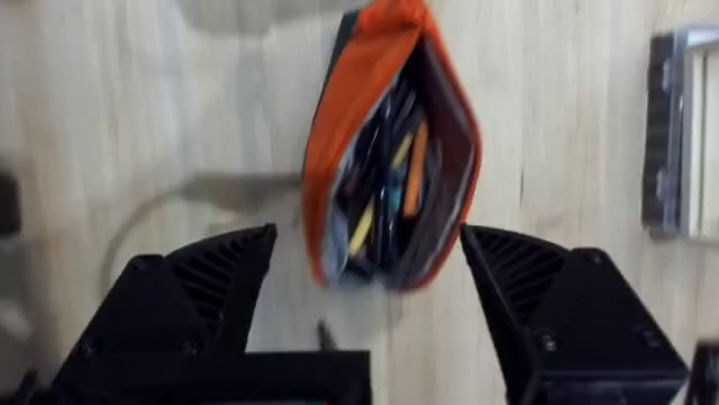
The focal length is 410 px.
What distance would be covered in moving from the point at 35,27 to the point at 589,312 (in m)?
0.376

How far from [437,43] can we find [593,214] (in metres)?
0.261

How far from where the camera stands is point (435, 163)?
1.065ft

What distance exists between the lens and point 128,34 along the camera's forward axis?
0.304 metres

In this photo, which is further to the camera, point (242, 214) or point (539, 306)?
point (242, 214)

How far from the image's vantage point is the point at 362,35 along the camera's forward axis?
0.289 metres

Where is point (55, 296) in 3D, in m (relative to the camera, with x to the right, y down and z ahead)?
(-0.236, 0.077, 0.314)

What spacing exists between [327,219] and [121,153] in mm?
172

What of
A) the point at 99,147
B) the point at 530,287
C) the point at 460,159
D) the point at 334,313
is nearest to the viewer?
the point at 530,287

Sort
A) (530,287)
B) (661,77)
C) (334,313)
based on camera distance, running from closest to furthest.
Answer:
(530,287)
(334,313)
(661,77)

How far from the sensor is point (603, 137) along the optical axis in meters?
0.402

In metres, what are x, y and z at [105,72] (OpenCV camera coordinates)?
(-0.192, -0.092, 0.303)

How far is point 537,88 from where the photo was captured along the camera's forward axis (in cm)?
38.1

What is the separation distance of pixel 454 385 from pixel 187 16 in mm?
398

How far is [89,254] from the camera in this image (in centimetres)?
31.5

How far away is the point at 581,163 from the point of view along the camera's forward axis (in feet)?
1.312

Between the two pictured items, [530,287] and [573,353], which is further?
[530,287]

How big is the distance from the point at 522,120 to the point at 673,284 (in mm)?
255

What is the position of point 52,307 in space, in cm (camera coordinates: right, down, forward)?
(-23.9, 8.5, 31.4)

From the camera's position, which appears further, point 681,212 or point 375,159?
point 681,212

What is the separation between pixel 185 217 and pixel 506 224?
28.3 centimetres

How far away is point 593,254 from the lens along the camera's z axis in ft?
0.460

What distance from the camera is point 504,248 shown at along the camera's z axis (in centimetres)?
15.6
